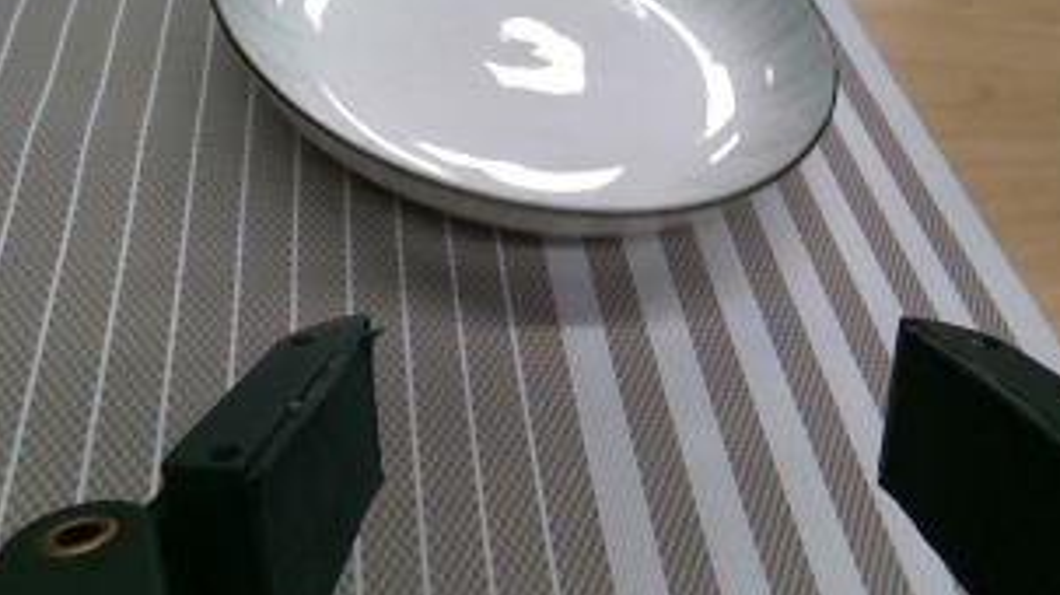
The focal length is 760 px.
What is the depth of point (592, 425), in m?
0.174
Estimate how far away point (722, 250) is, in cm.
21.5
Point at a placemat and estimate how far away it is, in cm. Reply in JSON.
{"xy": [645, 568], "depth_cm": 15.8}
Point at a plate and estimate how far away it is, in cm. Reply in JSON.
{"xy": [554, 61], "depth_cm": 24.7}
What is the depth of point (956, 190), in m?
0.254
